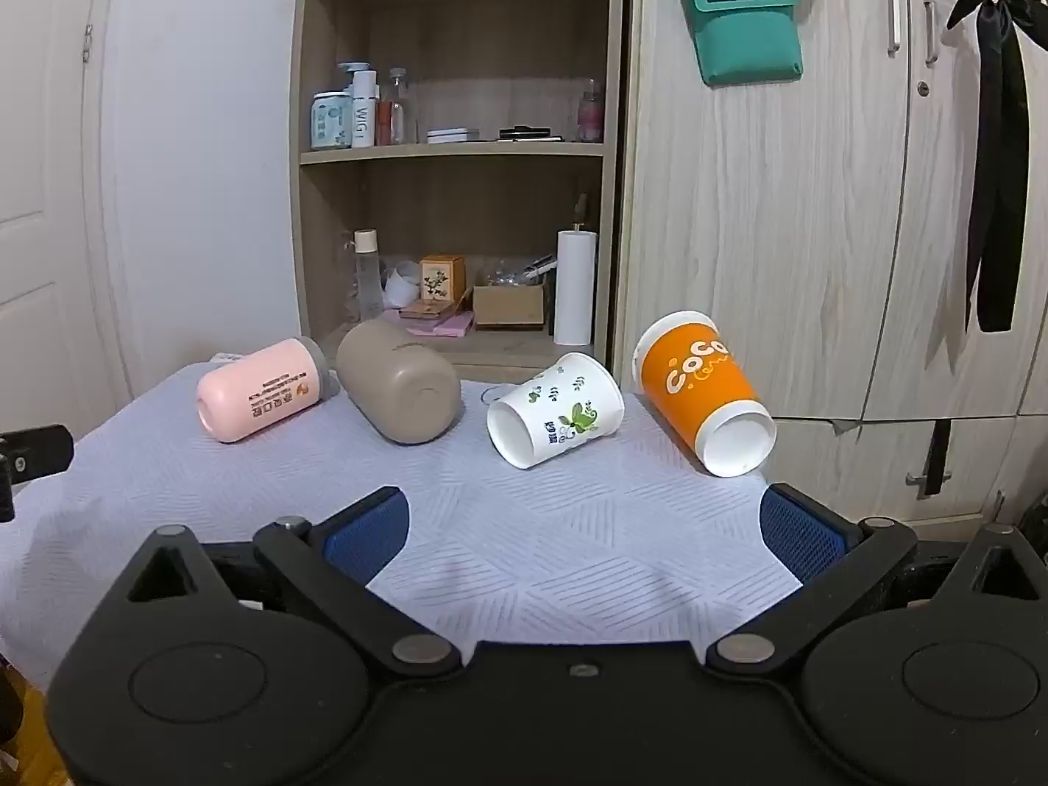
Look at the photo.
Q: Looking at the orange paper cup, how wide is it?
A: 2.7 inches
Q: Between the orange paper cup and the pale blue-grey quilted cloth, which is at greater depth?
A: The orange paper cup
